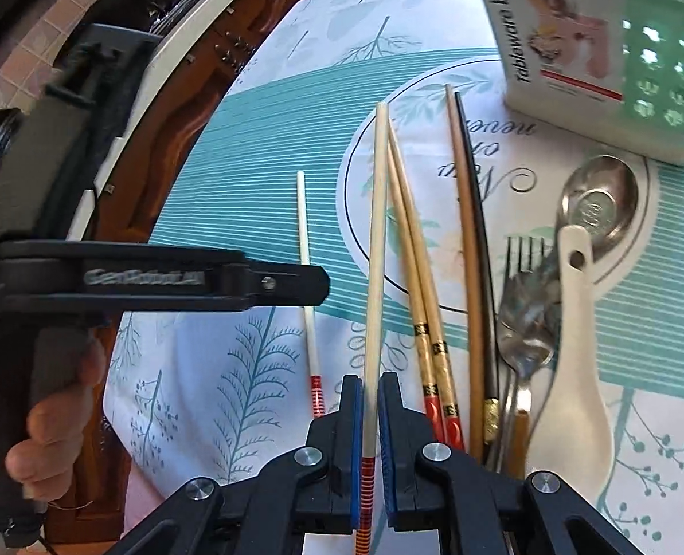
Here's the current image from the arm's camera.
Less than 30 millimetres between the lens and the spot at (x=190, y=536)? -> No
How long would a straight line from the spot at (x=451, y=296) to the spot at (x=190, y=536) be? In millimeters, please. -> Approximately 157 millimetres
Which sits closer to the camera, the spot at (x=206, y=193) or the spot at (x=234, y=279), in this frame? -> The spot at (x=234, y=279)
